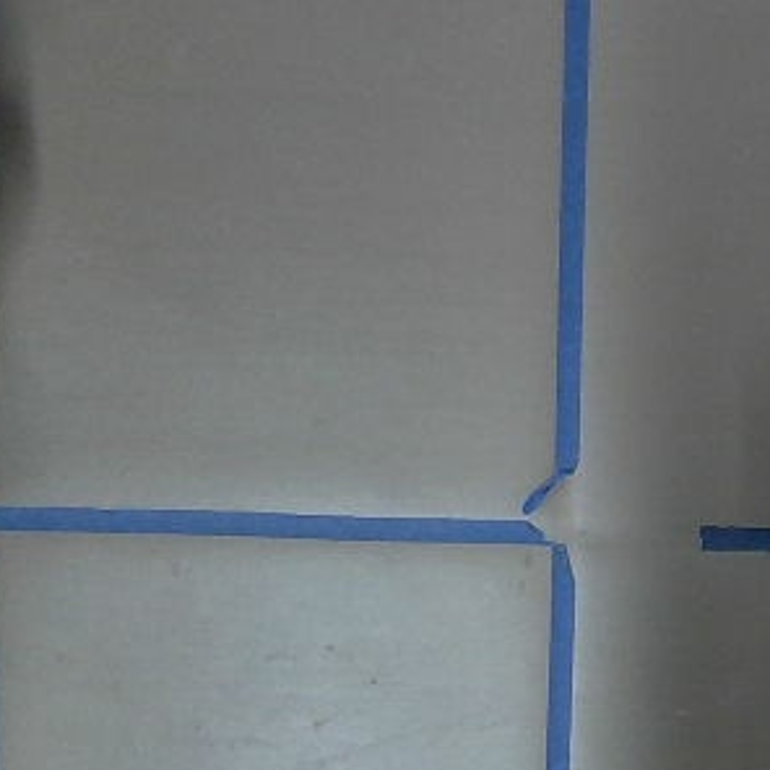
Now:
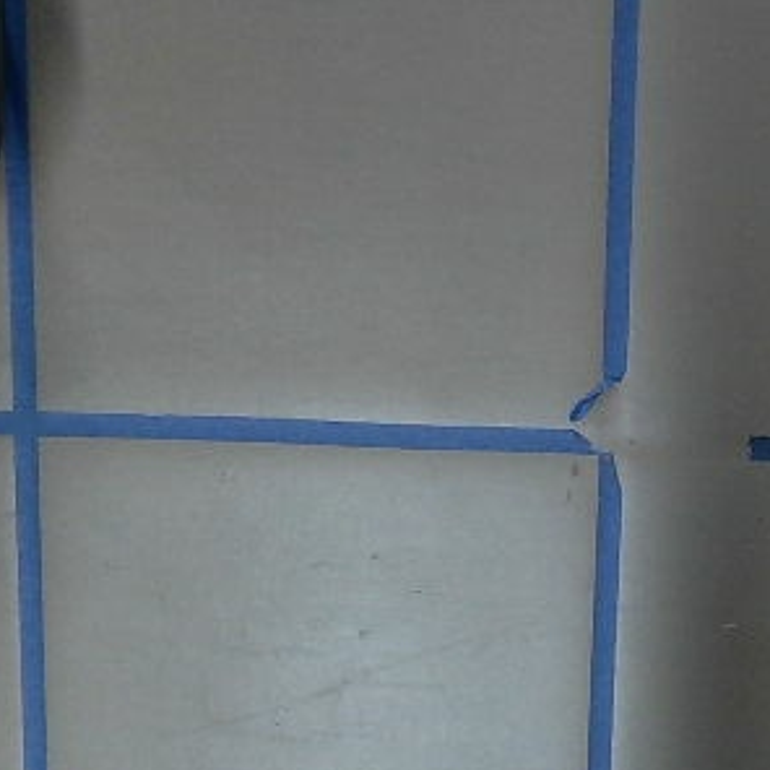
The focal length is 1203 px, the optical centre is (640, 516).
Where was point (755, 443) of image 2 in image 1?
[707, 533]
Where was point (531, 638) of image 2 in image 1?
[487, 727]
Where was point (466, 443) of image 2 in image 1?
[421, 535]
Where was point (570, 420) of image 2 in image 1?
[523, 511]
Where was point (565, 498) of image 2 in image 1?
[519, 588]
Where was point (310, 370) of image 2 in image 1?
[265, 464]
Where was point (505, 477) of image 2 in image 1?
[460, 568]
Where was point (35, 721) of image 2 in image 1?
out of view
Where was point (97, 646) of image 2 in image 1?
[50, 739]
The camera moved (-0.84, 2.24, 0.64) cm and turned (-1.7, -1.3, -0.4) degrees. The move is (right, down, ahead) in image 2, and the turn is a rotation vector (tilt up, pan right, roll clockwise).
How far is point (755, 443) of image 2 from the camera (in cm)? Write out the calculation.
Same point in image 1: (707, 533)
Lens distortion: small
Corrected for the turn = (707, 533) rotated by (1.7, 1.3, 0.4) degrees = (734, 498)
Parallax in y = 498 - 443 = 55 px
Pixels from centre = 498 - 516 = -18 px
Depth = (focal length * move down - pixels from centre * move ahead) / parallax = (1203 * 2.24 - (-18) * 0.64) / 55 = (2694.72 - (-11.52)) / 55 = 2706.24 / 55 = 49.2 cm
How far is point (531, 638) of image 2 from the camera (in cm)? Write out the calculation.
Same point in image 1: (487, 727)
Lens distortion: small
Corrected for the turn = (487, 727) rotated by (1.7, 1.3, 0.4) degrees = (514, 689)
Parallax in y = 689 - 638 = 51 px
Pixels from centre = 689 - 516 = 173 px
Depth = (focal length * move down - pixels from centre * move ahead) / parallax = (1203 * 2.24 - 173 * 0.64) / 51 = (2694.72 - 110.72) / 51 = 2584 / 51 = 50.7 cm
